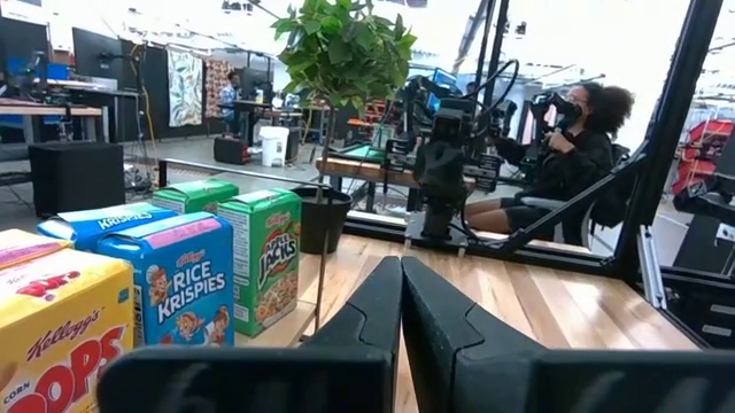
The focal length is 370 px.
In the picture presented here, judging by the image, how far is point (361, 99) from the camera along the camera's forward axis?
0.604 metres

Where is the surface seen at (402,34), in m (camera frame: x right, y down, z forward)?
(0.052, -0.279, 0.592)

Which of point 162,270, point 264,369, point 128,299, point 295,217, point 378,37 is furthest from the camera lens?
point 378,37

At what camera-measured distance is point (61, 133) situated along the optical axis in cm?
327.7

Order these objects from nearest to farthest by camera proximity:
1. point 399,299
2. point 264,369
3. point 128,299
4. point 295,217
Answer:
point 264,369 < point 399,299 < point 128,299 < point 295,217

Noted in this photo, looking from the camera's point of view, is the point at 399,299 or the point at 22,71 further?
the point at 22,71

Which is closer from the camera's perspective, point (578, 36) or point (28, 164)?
point (28, 164)

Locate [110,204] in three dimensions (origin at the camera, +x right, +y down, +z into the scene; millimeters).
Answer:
(-2142, -39, 3045)

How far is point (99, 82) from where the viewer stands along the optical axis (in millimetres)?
3596

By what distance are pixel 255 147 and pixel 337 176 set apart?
3.783 m

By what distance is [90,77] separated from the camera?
353.7cm

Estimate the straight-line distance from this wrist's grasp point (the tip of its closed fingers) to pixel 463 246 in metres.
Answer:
0.650

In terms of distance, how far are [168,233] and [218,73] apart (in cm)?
534.4

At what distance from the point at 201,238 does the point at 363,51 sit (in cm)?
38.9

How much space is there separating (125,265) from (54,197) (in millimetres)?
3254

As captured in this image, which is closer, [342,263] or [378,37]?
[378,37]

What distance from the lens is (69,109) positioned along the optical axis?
2.962 metres

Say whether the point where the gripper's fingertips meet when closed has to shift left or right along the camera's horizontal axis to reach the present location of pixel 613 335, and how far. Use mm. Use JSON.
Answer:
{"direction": "right", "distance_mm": 322}

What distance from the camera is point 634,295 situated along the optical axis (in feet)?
2.089

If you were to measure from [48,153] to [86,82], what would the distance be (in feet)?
4.283

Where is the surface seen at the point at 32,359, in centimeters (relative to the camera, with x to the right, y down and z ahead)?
(-14.3, 6.4, 15.6)

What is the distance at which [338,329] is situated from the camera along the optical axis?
0.063 meters

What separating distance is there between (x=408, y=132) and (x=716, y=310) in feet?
2.098

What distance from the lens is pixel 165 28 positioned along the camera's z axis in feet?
14.876

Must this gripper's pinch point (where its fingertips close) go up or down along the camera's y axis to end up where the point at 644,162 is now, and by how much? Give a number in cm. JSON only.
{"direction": "up", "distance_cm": 10.2}

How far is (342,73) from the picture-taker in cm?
54.9

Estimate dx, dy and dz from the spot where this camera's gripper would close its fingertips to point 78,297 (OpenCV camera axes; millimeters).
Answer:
(-146, 22, 62)
